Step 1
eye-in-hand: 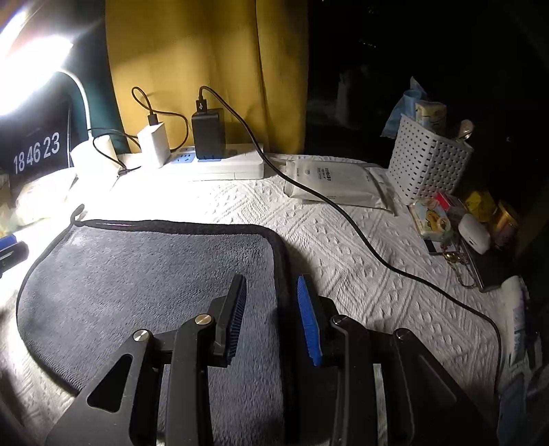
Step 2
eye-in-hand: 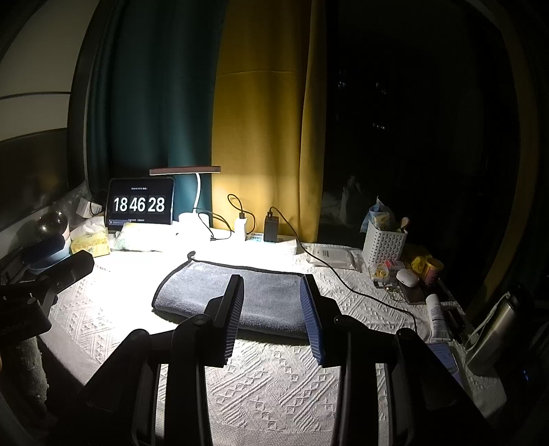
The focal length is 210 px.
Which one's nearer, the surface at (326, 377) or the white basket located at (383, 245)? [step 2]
the surface at (326, 377)
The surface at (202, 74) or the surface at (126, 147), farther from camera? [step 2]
the surface at (126, 147)
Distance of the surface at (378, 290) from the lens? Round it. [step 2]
0.44 meters
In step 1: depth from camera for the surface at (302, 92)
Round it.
0.26 meters
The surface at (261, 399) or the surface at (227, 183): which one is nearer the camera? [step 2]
the surface at (261, 399)
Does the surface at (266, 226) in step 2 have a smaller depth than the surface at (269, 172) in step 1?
no
